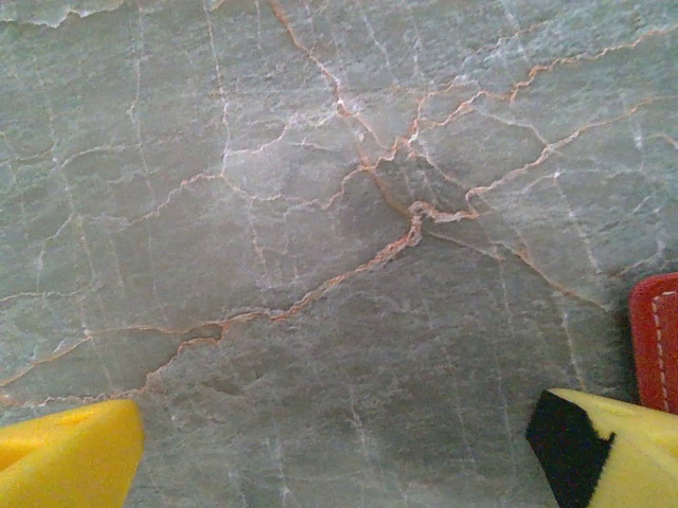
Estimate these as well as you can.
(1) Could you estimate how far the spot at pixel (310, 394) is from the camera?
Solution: The spot at pixel (310, 394) sits about 0.100 m away.
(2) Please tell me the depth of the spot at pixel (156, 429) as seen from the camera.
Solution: Its depth is about 0.108 m.
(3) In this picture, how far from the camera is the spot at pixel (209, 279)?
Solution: That's 0.101 m.
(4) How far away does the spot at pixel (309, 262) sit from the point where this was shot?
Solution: I'd say 0.096 m.
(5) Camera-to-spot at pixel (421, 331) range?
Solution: 0.094 m or so.
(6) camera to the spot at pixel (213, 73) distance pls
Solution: It's about 0.095 m away.
